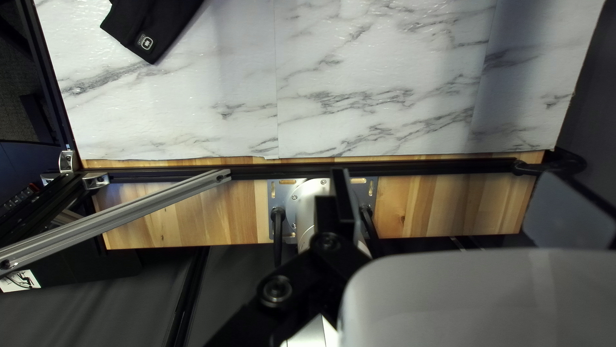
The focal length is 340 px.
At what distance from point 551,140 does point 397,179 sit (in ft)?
0.843

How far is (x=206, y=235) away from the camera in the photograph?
602 millimetres

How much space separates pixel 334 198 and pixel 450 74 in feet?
1.499

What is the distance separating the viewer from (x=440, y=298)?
6.9 centimetres

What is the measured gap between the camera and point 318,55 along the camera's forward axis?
0.479m

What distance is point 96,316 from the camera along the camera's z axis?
870 millimetres

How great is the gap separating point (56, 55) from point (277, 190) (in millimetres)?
364

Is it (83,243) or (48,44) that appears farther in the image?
(83,243)

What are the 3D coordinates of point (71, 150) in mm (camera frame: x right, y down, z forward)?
(-348, -38, 519)

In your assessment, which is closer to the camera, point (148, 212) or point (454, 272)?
point (454, 272)

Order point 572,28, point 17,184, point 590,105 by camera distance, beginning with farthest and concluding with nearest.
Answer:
1. point 17,184
2. point 590,105
3. point 572,28

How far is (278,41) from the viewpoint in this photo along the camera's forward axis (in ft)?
1.536

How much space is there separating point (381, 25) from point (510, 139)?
28.7cm

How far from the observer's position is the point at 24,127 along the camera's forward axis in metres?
1.253

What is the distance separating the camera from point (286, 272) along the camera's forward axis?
101mm

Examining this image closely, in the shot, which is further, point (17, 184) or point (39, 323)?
point (39, 323)

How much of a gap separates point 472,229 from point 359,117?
1.051 feet

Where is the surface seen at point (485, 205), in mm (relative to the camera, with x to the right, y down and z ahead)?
(339, 54, 611)

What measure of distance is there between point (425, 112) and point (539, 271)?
0.487 m

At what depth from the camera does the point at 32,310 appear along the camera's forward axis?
88.0 centimetres

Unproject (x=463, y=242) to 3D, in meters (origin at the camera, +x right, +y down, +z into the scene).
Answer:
(0.329, 0.133, 0.671)

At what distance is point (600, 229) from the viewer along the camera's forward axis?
0.371 ft

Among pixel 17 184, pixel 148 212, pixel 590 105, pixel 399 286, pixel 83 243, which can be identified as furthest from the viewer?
pixel 83 243
